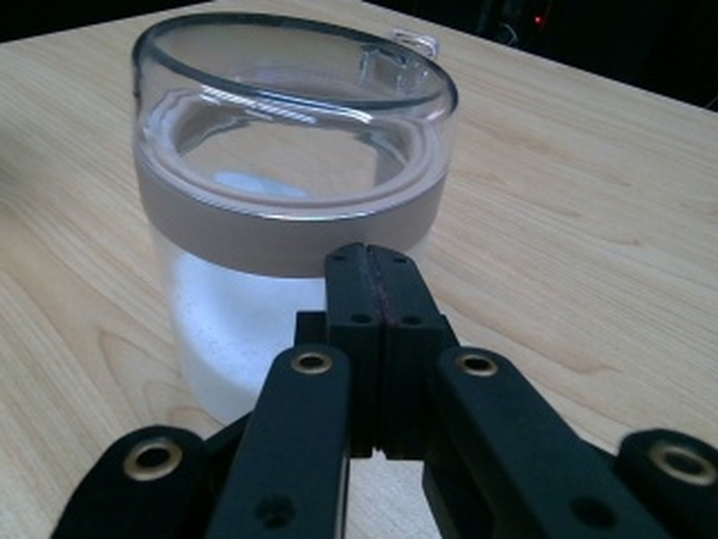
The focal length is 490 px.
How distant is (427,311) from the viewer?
0.281 feet

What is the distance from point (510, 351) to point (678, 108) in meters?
0.329

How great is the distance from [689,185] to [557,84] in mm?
150

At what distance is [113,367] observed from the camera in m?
0.166

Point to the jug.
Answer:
(288, 192)

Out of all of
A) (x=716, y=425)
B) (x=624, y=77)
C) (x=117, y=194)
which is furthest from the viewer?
(x=624, y=77)

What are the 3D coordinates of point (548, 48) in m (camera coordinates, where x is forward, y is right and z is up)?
(1.605, 0.604, 0.710)

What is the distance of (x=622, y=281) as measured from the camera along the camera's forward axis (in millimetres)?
238

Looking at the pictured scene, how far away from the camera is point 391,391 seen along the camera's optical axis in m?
0.081

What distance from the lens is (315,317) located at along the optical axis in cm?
9.3

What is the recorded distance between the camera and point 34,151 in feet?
0.850

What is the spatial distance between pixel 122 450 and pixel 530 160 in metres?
0.305

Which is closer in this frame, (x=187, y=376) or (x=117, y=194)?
(x=187, y=376)

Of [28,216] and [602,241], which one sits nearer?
[28,216]

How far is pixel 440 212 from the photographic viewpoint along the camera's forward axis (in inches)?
10.30

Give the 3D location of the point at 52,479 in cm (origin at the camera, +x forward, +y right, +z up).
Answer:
(13.6, -9.1, -6.2)

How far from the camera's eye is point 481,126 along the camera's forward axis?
1.127ft

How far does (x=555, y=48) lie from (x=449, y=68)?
1.385 meters
